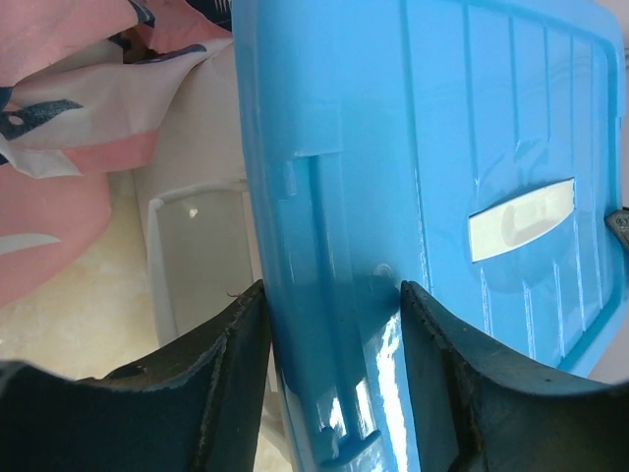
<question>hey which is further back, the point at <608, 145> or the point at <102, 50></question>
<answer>The point at <608, 145>.</answer>
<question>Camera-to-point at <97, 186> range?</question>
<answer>21.4 centimetres.</answer>
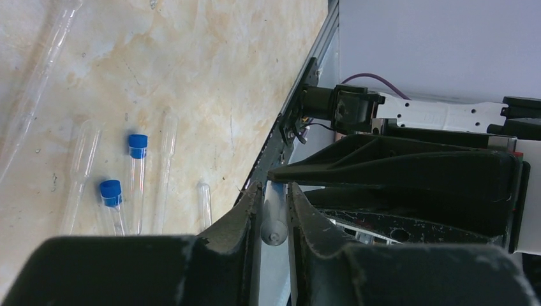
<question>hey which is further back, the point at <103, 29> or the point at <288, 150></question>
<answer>The point at <288, 150>.</answer>
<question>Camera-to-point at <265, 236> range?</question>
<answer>11.5 centimetres.</answer>
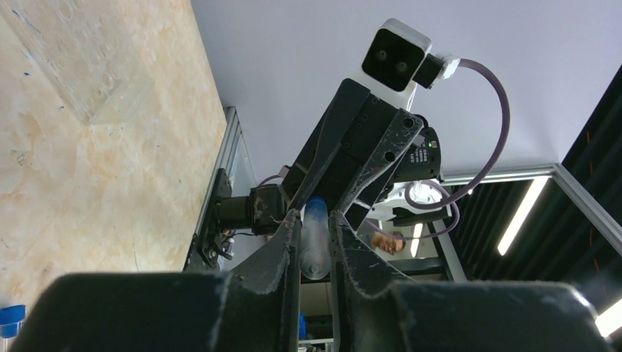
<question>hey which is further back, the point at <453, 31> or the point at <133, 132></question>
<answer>The point at <453, 31>.</answer>
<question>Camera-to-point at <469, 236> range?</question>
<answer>366.4 centimetres.</answer>
